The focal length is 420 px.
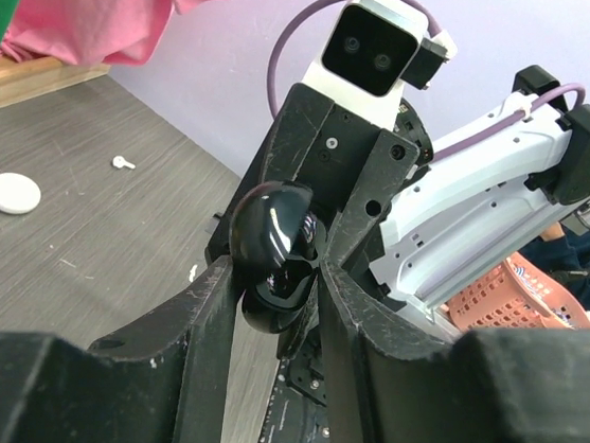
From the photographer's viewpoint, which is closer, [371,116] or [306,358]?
[371,116]

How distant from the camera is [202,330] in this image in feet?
0.271

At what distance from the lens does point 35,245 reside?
412 millimetres

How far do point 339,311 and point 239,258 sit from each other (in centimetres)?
4.7

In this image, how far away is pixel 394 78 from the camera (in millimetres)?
213

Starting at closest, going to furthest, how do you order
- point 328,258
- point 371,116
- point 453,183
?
1. point 328,258
2. point 371,116
3. point 453,183

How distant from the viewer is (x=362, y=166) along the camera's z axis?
219 millimetres

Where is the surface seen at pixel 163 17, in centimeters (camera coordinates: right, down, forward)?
(-18.0, -27.8, 55.5)

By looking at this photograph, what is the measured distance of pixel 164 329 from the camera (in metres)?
0.082

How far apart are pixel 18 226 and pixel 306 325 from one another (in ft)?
1.284

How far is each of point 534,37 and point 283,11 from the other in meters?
0.381

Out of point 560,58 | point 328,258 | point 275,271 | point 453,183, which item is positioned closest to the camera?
point 275,271

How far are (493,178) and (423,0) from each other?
1.275ft

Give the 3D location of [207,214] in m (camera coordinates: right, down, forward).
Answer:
(-0.134, -0.010, 0.627)

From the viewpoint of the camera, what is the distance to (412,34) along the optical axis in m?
0.196

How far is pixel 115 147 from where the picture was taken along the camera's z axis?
596 mm

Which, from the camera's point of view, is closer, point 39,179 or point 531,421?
point 531,421

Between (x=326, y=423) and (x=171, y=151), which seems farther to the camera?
(x=171, y=151)

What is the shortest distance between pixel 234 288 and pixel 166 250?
16.45 inches

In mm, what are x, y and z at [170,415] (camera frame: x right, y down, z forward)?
(-18, 29, 60)

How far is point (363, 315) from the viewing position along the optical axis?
9.2 cm

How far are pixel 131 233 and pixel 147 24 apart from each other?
0.289 meters

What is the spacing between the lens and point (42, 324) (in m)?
0.366
